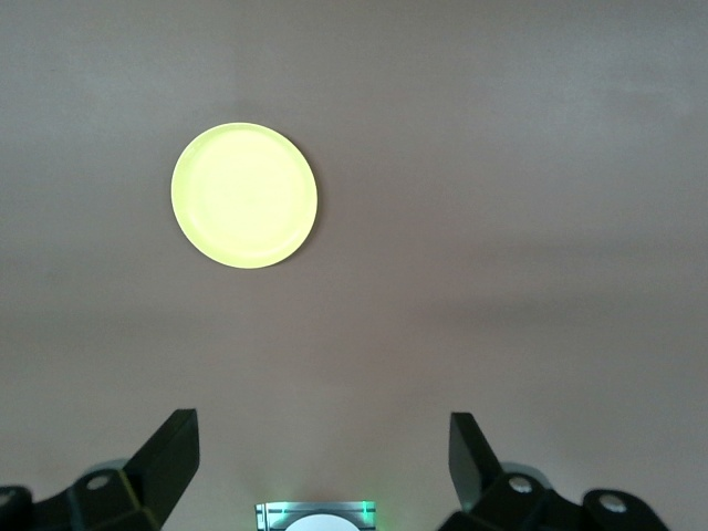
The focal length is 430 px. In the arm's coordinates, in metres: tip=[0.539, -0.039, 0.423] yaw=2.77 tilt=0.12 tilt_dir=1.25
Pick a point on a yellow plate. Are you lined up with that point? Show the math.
Yellow plate: pixel (245, 194)
Spot straight below the gripper: (343, 236)
Error right in the image ≈ -0.127 m
Error up in the image ≈ 0.058 m
Image right, in the arm's axes = (cos(yaw), sin(yaw)) = (cos(2.77), sin(2.77)) = (-0.932, 0.363)
Image up, in the arm's axes = (-sin(yaw), cos(yaw)) = (-0.363, -0.932)
Move = error right × image right + error up × image up = -0.127 × (-0.932, 0.363) + 0.058 × (-0.363, -0.932) = (0.097, -0.100) m
New position = tip + move = (0.539, -0.039) + (0.097, -0.100) = (0.636, -0.139) m
Distance to move = √(0.097² + (-0.100)²) = 0.139 m
Lined up (within 0.02 m)? 0.139 ≥ 0.02, so no
